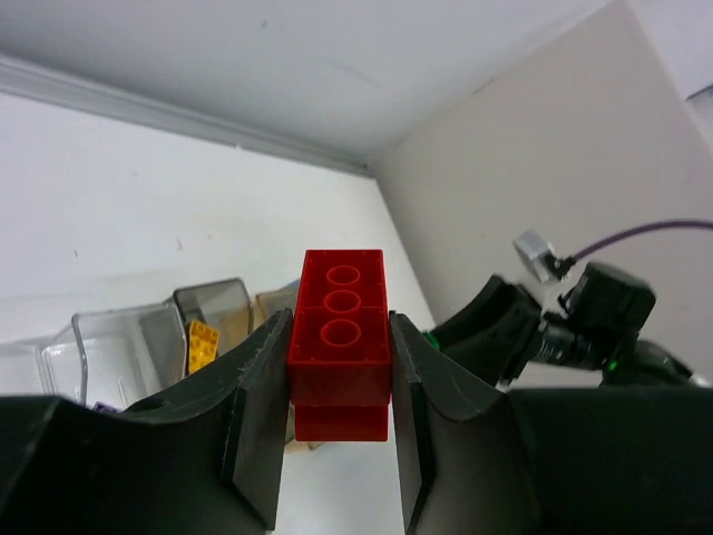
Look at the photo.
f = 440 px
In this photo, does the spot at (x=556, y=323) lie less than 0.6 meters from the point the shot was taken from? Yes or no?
Yes
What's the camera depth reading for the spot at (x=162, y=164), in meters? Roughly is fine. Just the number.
0.49
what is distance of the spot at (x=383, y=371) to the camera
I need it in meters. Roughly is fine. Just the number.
0.13
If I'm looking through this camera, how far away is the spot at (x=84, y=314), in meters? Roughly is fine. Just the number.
0.35
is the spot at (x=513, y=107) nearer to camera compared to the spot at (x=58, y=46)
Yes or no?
No
